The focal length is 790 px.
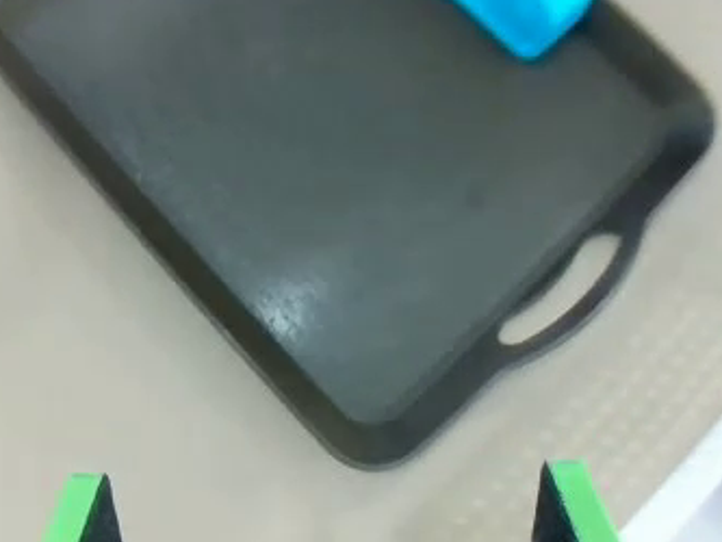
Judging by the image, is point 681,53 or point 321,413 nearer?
point 321,413

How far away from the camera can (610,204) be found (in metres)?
0.421

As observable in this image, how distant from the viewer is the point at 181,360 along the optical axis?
0.402 meters

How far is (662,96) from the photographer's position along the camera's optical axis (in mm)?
427

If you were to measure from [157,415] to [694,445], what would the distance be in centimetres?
29.0

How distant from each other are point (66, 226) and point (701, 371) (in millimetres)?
362

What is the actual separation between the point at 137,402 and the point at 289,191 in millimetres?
138

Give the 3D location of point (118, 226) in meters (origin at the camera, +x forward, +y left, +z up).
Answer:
(0.416, 0.133, 0.024)

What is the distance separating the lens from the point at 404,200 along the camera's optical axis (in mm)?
418

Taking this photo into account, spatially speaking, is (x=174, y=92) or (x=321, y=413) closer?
(x=321, y=413)

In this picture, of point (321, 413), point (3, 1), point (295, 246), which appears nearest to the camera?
point (321, 413)

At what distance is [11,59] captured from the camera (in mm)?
419

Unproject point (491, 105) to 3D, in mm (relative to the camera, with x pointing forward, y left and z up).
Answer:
(432, -73, 93)

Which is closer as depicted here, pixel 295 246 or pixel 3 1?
pixel 295 246

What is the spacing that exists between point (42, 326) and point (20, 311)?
1.6cm

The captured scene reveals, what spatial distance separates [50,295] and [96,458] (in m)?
0.092

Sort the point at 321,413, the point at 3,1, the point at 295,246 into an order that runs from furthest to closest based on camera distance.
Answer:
1. the point at 3,1
2. the point at 295,246
3. the point at 321,413

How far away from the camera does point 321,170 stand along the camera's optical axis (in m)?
0.420

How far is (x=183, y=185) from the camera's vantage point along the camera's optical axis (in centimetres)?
41.7

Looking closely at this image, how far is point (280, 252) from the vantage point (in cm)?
41.1

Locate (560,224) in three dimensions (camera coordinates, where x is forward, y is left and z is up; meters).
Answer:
(0.419, -0.109, 0.025)

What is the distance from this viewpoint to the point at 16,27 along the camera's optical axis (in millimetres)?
436

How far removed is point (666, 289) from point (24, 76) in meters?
0.383
